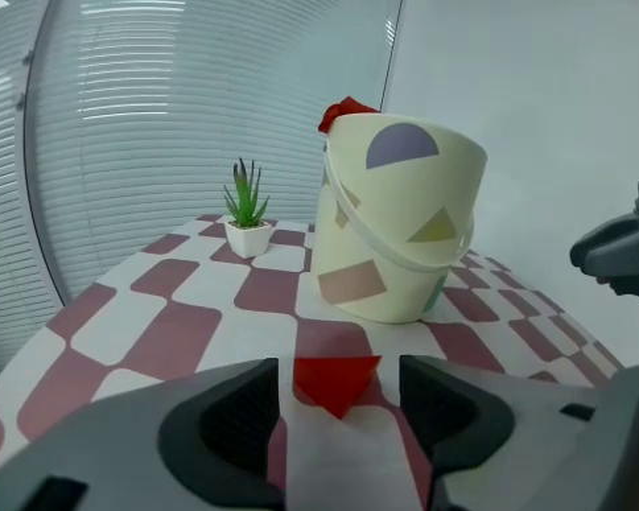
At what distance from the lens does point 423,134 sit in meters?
0.122

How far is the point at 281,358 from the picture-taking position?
0.477 feet

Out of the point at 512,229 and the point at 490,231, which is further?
the point at 490,231

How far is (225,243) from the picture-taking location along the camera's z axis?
327mm

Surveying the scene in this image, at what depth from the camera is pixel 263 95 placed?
0.481 metres

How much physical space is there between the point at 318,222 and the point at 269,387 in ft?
0.543

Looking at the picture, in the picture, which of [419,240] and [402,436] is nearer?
[402,436]

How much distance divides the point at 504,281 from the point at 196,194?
805 mm

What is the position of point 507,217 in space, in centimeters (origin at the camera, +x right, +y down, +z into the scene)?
(64.3, -14.2, 51.0)

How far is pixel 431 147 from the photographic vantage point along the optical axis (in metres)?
0.124

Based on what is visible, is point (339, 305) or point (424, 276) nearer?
point (424, 276)

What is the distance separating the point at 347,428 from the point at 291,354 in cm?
7.1

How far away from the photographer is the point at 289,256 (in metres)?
0.311

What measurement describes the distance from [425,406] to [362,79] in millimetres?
878

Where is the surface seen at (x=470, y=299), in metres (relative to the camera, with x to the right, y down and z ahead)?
(0.232, 0.067, 0.252)

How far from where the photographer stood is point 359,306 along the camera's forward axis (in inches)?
7.63

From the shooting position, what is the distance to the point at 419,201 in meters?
0.142

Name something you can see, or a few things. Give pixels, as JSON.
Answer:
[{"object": "red block", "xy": [336, 379]}]
